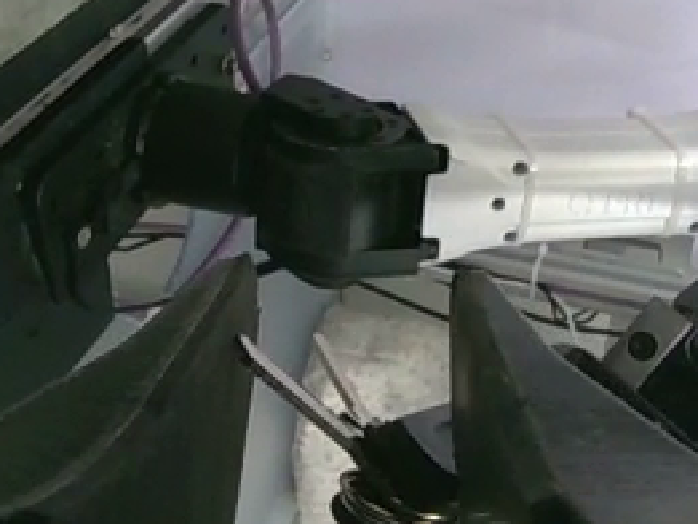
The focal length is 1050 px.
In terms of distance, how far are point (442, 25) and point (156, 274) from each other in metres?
0.313

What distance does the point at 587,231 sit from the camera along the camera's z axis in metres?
0.496

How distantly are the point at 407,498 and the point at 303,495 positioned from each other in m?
0.831

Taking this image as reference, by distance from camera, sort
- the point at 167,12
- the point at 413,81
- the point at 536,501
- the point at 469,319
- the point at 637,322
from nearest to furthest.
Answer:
the point at 536,501, the point at 469,319, the point at 637,322, the point at 167,12, the point at 413,81

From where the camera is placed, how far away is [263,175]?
480mm

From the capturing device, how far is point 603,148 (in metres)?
0.488

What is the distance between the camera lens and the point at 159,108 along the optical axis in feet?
1.678

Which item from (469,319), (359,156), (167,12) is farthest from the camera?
(167,12)

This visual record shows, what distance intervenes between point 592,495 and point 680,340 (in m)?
0.157

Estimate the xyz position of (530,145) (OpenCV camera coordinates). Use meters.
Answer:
(0.085, -0.055, 0.483)

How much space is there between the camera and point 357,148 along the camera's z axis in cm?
45.3

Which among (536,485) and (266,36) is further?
(266,36)

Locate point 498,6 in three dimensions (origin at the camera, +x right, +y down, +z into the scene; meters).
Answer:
(0.110, -0.188, 0.752)

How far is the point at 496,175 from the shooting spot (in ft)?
1.550

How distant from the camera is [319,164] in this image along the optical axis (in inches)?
17.82

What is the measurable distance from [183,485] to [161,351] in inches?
0.52

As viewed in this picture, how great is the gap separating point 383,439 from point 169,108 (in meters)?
0.390

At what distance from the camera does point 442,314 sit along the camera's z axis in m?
0.889

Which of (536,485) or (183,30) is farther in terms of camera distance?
(183,30)

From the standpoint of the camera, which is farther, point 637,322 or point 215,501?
point 637,322

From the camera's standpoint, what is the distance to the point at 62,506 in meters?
0.069

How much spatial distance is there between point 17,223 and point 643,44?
0.479 meters

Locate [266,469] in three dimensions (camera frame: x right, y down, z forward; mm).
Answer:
(-66, 167, 877)
